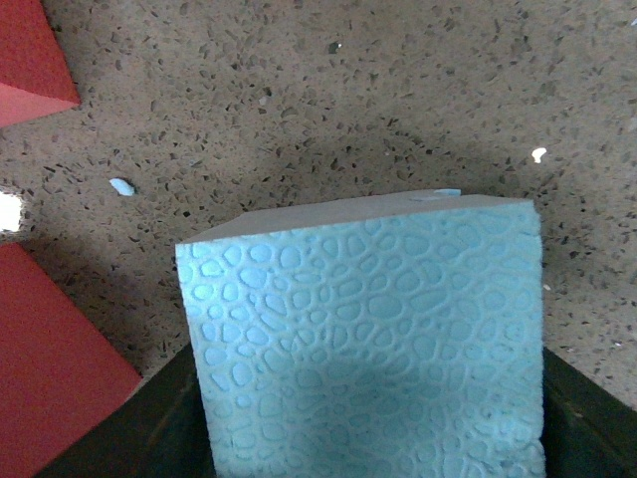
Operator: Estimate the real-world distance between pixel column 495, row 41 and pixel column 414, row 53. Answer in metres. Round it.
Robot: About 0.02 m apart.
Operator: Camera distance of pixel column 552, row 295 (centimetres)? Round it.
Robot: Close to 12 cm.
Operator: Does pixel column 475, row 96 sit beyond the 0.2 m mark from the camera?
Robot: no
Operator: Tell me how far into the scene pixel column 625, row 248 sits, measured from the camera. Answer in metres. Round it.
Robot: It's roughly 0.12 m from the lens.
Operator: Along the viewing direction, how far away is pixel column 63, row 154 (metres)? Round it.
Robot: 0.11 m, roughly.
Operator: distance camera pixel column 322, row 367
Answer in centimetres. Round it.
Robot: Somewhere near 6 cm.
